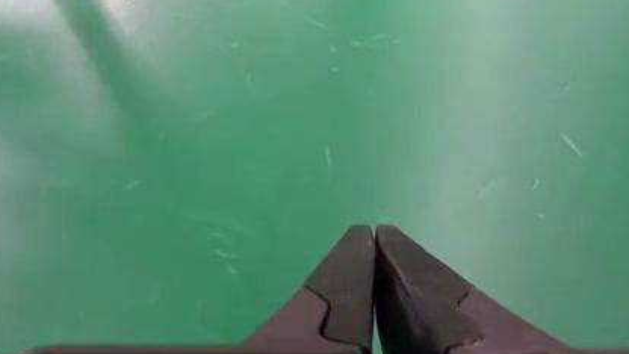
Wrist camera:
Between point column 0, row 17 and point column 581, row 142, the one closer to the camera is point column 581, row 142.
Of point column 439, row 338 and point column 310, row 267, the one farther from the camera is point column 310, row 267.
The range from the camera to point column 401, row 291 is 3.0 inches.
